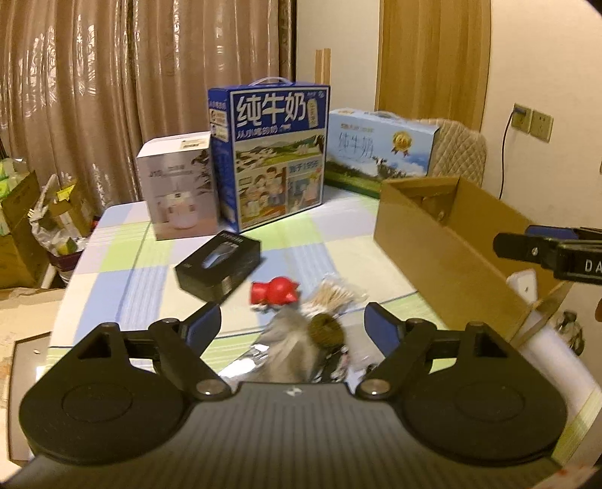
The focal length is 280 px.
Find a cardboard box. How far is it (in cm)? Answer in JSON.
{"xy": [452, 241], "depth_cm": 32.9}
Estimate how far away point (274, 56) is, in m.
1.221
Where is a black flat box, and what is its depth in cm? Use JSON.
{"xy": [218, 263], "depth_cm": 41.4}
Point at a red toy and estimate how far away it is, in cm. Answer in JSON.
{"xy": [275, 292], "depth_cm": 38.1}
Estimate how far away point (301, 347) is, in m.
0.293
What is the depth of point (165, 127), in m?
1.318
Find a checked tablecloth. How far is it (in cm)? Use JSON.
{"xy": [331, 233], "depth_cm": 57.0}
